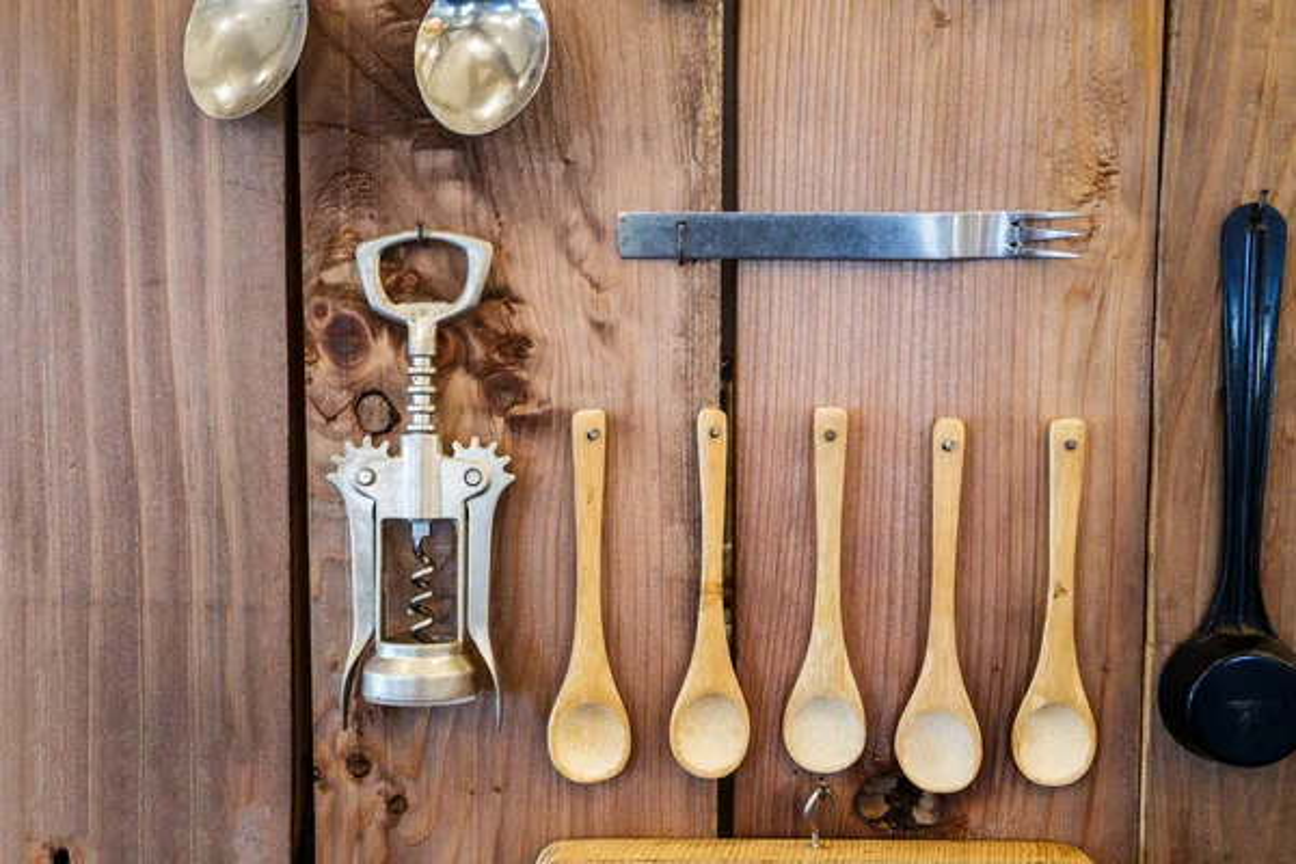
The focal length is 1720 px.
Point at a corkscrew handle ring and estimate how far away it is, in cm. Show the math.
Pixel: (424, 309)
Opposite edges: (366, 292), (484, 277)
Size in the image = sqrt((484 - 366)^2 + (292 - 277)^2) = 119 px
Actual size: about 4.4 cm
Depth = focal length * actual size / size in the image = 1720 * 4.4 / 119 = 63.6 cm
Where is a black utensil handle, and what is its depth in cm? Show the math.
Pixel: (1249, 402)
Opposite edges: (1240, 627), (1262, 199)
Size in the image = sqrt((1262 - 1240)^2 + (627 - 199)^2) = 429 px
Actual size: about 15.7 cm
Depth = focal length * actual size / size in the image = 1720 * 15.7 / 429 = 62.9 cm
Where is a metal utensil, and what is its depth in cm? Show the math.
Pixel: (415, 523)
Opposite edges: (420, 230), (420, 705)
Size in the image = 705 - 230 = 475 px
Actual size: about 17.6 cm
Depth = focal length * actual size / size in the image = 1720 * 17.6 / 475 = 63.7 cm
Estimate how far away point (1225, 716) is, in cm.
63.2
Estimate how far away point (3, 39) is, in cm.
64.9
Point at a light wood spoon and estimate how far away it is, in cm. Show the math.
Pixel: (940, 675)
Opposite edges: (936, 791), (949, 420)
Size in the image = sqrt((949 - 936)^2 + (791 - 420)^2) = 371 px
Actual size: about 13.9 cm
Depth = focal length * actual size / size in the image = 1720 * 13.9 / 371 = 64.4 cm
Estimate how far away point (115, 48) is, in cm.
64.7
